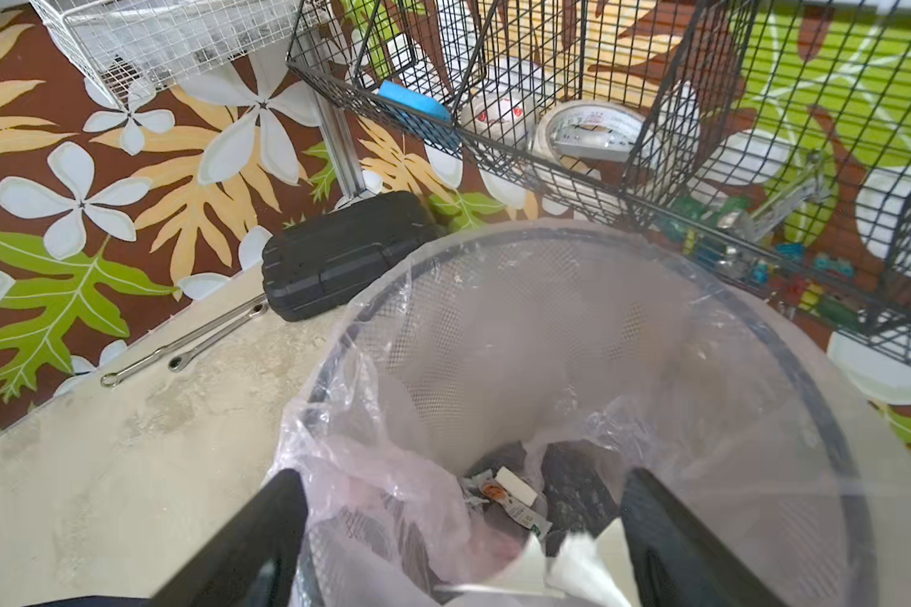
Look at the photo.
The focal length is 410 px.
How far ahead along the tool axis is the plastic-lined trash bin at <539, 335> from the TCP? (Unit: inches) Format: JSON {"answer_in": 7.5}
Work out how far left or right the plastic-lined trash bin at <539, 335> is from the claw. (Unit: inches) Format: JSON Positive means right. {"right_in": 2.2}
